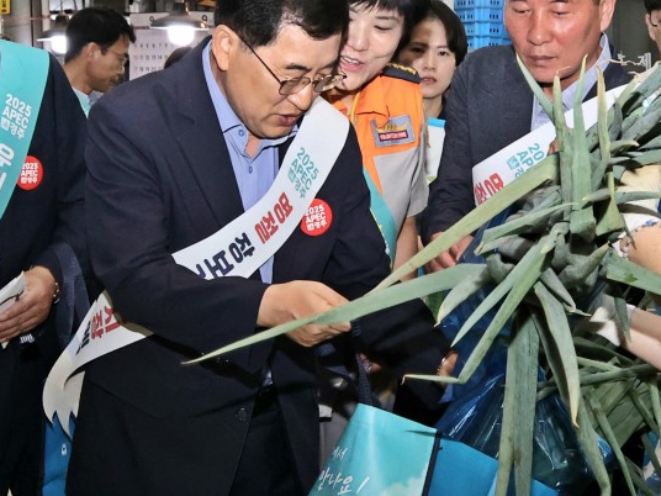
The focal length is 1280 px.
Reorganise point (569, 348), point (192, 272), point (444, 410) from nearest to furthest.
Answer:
point (569, 348) < point (192, 272) < point (444, 410)

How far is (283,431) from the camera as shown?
221 cm

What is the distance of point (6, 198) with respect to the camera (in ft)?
8.09

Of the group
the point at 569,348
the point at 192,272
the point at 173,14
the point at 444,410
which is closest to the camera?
the point at 569,348

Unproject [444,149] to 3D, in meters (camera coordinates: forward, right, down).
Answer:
(2.61, 0.23, -0.20)

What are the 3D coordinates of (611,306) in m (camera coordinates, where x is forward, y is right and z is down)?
(1.59, 0.35, 0.07)

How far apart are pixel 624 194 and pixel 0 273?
148 centimetres

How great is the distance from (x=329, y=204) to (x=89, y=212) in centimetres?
39

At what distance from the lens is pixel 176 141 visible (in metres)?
2.05

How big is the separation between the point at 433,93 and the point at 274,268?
2.09 metres

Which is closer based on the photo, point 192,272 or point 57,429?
point 192,272

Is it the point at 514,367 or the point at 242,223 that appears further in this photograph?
the point at 242,223

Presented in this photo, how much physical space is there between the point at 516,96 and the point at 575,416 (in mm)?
1361

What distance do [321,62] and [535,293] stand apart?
746 millimetres

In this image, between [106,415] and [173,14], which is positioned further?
[173,14]

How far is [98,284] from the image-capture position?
2545 millimetres

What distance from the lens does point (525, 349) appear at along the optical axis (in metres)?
1.47

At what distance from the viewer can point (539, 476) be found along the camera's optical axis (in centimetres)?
181

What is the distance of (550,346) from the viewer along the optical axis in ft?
4.86

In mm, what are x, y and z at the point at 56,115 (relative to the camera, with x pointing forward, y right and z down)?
(2614, -549, -266)

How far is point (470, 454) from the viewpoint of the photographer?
181 cm

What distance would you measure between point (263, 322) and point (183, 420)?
10.6 inches

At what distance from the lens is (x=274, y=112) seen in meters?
2.03
